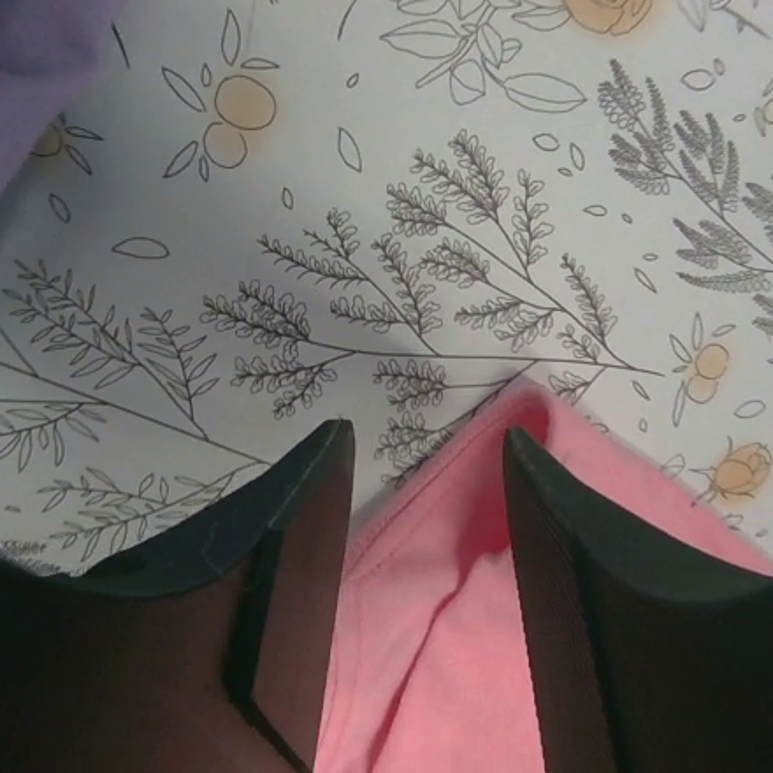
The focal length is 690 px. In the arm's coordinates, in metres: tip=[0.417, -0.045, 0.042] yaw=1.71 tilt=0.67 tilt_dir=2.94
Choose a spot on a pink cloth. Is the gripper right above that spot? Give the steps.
Pink cloth: pixel (429, 693)
Where the gripper would land: (397, 403)
Offset right in the image ~ 0.007 m
Offset up in the image ~ -0.086 m
Image right, in the arm's axes = (cos(yaw), sin(yaw)) = (cos(1.71), sin(1.71)) = (-0.139, 0.990)
Image up, in the arm's axes = (-sin(yaw), cos(yaw)) = (-0.990, -0.139)
Move = offset right * image right + offset up * image up = 0.007 * (-0.139, 0.990) + (-0.086) * (-0.990, -0.139) = (0.084, 0.019) m
Target = tip + move = (0.417, -0.045) + (0.084, 0.019) = (0.501, -0.026) m
Length of the move = sqrt(0.084**2 + 0.019**2) = 0.086 m
Lined up (within 0.02 m)? 0.086 >= 0.02, so no
